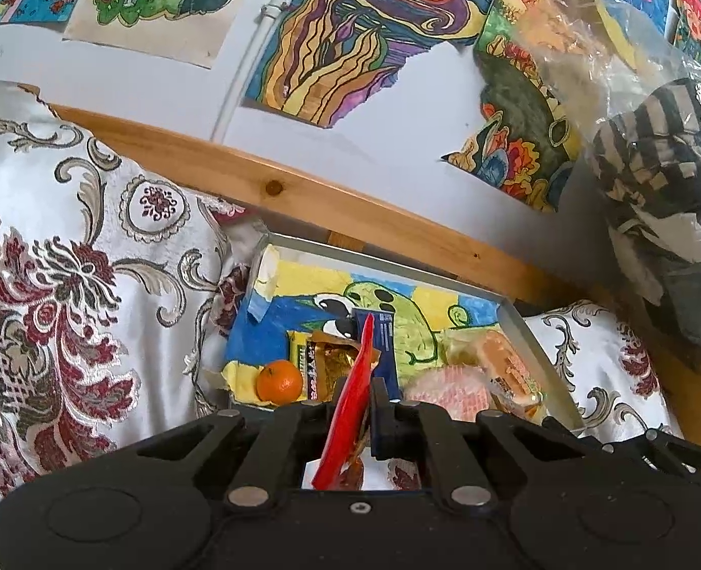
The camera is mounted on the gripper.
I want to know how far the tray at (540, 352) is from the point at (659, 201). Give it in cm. Just about 24.4 cm.
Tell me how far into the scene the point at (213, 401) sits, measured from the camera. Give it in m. Estimated at 0.268 m.
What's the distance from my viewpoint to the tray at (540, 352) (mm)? The tray at (540, 352) sits about 429 mm away.
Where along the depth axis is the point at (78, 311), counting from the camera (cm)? 19.1 cm or so.
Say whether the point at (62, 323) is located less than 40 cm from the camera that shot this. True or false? true
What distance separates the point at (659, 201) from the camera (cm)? Roughly 32.9 cm from the viewpoint.
